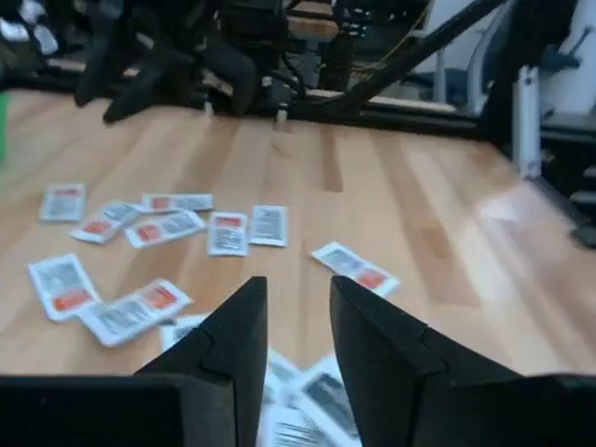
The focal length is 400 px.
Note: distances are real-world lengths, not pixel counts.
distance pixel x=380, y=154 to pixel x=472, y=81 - 1.973 m
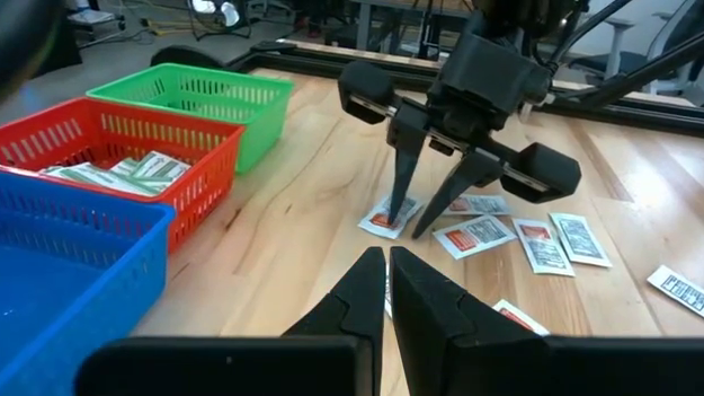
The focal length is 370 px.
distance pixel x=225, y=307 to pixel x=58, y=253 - 0.116 m
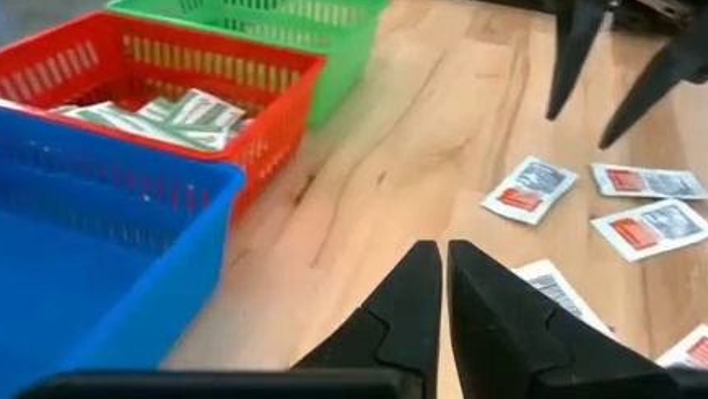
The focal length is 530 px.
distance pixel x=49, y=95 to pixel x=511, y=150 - 0.269 m
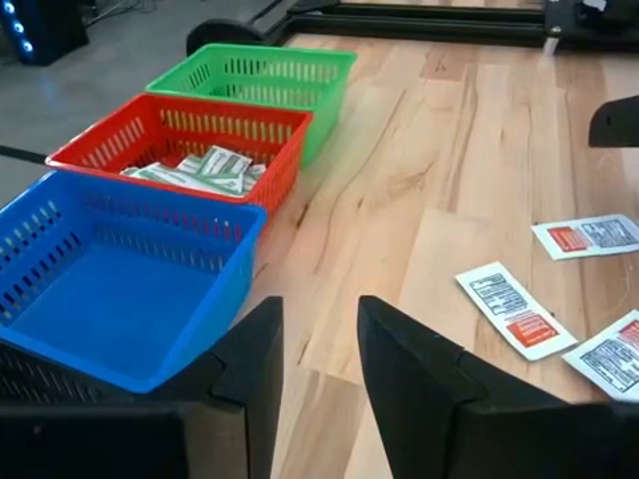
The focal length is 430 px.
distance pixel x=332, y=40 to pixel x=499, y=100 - 0.239 m
